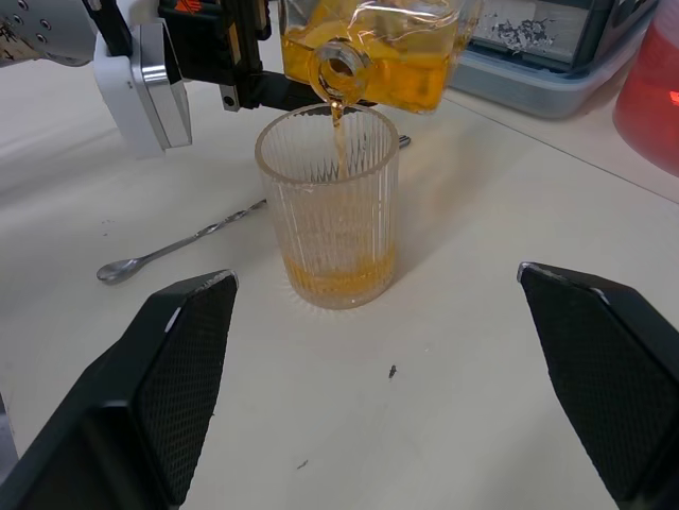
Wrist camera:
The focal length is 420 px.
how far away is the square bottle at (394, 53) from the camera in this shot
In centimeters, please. That's 17.8 cm.
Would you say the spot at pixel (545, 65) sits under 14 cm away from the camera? No
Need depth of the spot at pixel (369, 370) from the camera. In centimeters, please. It's roughly 21.5 cm from the lens.
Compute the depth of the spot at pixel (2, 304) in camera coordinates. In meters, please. Roughly 0.256 m.
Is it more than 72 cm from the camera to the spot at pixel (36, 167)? No
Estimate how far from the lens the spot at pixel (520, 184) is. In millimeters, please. Estimated at 300 mm.
